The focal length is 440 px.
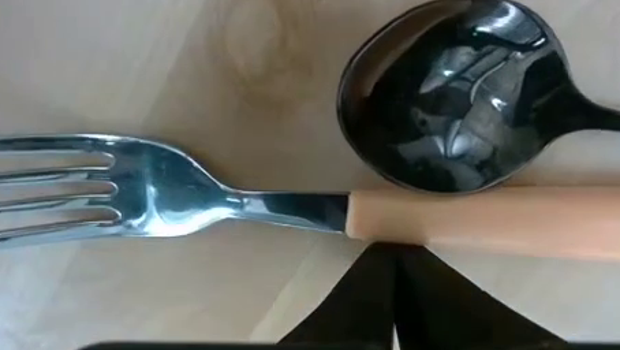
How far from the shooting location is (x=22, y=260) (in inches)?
3.91

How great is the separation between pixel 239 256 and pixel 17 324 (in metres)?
0.053

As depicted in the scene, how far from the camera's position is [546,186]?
0.096m

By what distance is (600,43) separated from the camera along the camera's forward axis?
0.079 meters

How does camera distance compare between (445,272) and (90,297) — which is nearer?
(445,272)

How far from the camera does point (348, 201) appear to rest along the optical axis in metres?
0.098

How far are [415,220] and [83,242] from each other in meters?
0.072

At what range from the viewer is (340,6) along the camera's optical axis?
0.081 metres

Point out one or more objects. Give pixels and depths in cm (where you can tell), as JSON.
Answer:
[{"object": "fork", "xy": [246, 208], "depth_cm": 9.7}, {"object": "dark spoon", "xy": [463, 93]}]

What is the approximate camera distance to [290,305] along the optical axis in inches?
4.15

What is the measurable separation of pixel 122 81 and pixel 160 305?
5.0 centimetres

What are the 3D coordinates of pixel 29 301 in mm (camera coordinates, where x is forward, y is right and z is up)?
(102, -62, -28)

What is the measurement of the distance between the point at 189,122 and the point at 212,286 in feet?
0.124

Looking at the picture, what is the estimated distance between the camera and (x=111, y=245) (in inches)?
3.91

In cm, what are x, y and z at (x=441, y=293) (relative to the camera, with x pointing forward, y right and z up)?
(7.2, 2.2, -2.0)

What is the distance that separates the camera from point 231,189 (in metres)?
0.098

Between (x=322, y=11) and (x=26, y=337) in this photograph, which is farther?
(x=26, y=337)
